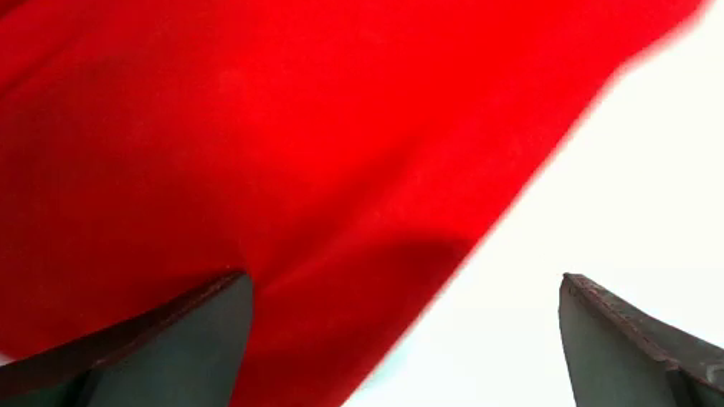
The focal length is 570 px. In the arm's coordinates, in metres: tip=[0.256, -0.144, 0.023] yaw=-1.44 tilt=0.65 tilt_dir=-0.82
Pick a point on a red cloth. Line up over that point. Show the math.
Red cloth: pixel (301, 80)
Spot straight below the gripper: (373, 259)
Error right in the picture ≈ -0.014 m
Error up in the picture ≈ 0.052 m
Picture right, in the arm's axes = (cos(yaw), sin(yaw)) = (cos(-1.44), sin(-1.44)) = (0.130, -0.991)
Picture up, in the arm's axes = (-sin(yaw), cos(yaw)) = (0.991, 0.130)
Move = error right * picture right + error up * picture up = -0.014 * (0.130, -0.991) + 0.052 * (0.991, 0.130) = (0.050, 0.021) m
Target = tip + move = (0.256, -0.144) + (0.050, 0.021) = (0.306, -0.123) m
Distance to move = sqrt(0.050^2 + 0.021^2) = 0.054 m
Lined up before the move (within 0.02 m)? 0.054 >= 0.02, so no
